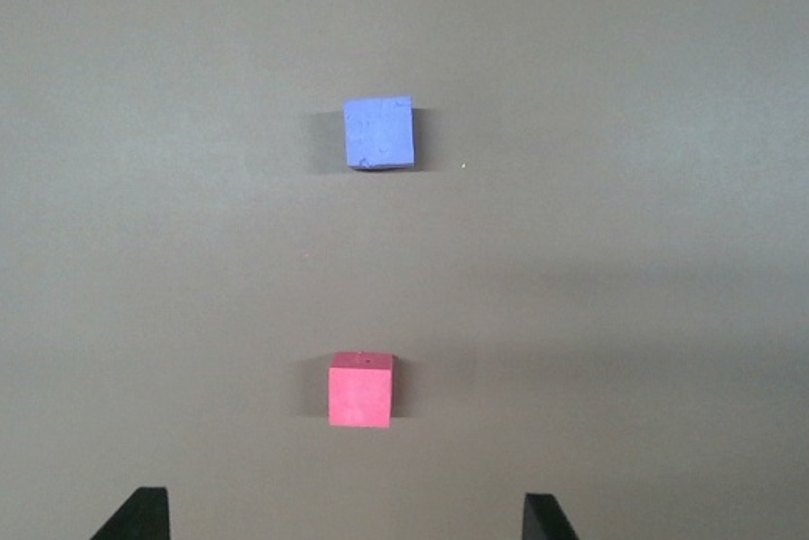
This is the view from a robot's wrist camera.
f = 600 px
### If this image were a map with north pointing down, which of the red-pink cube at (360, 377) or the purple cube at (377, 123) would lie further north?
The red-pink cube.

### If this photo were rotated 180 degrees, which would then sit nearer the bottom edge, the red-pink cube at (360, 377) or the purple cube at (377, 123)?
The purple cube.

